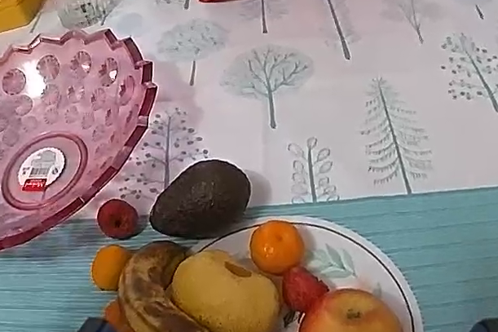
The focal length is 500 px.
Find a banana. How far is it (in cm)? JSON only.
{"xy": [161, 320], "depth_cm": 28.3}
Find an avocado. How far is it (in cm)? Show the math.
Location: (201, 198)
Opposite edges: (168, 236), (240, 169)
Size in pixels = √((240 − 168)² + (236 − 169)²) = 98 px
Real size ≈ 7.7 cm
Distance from the camera = focal length × real size / size in pixels = 500 × 7.7 / 98 = 39.3 cm
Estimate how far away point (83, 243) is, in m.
0.40
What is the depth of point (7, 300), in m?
0.37
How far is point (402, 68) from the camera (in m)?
0.51
